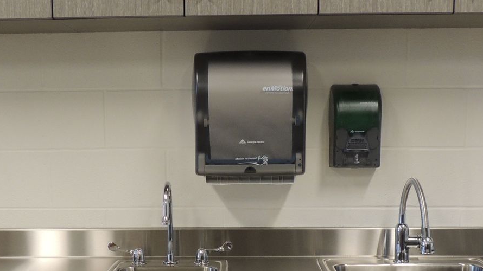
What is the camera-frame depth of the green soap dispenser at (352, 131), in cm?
201.6
